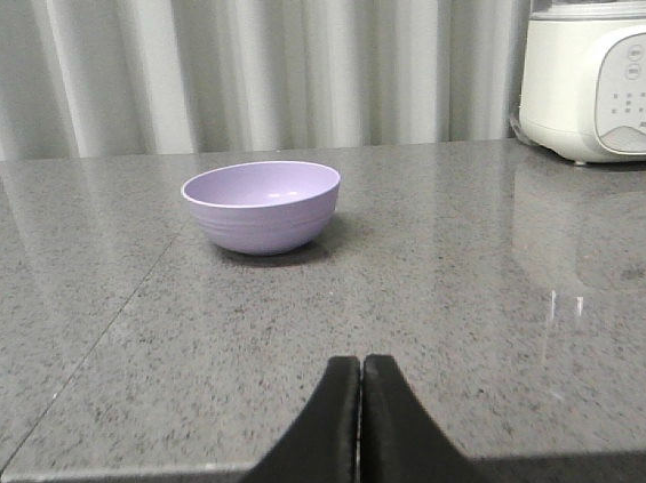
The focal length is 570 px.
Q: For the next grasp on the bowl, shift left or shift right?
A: left
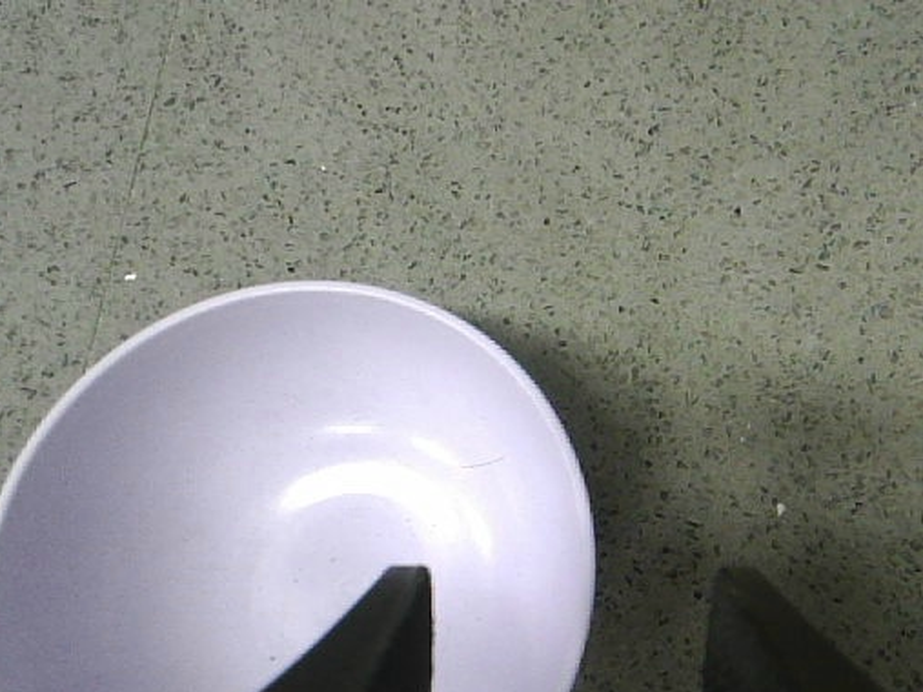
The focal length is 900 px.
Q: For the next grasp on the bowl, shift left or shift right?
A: left
